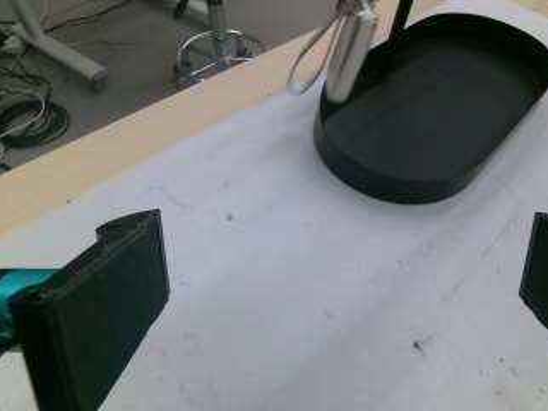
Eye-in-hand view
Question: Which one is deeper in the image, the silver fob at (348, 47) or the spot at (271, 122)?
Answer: the spot at (271, 122)

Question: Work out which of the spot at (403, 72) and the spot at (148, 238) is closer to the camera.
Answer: the spot at (148, 238)

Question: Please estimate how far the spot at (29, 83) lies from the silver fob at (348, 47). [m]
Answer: 1.464m

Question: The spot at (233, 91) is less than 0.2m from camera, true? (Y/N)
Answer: N

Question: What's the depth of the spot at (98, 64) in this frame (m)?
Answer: 1.452m

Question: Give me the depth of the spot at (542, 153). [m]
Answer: 0.318m

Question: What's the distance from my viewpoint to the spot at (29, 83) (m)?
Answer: 1.366m

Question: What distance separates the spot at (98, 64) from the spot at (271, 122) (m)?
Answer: 1.371m

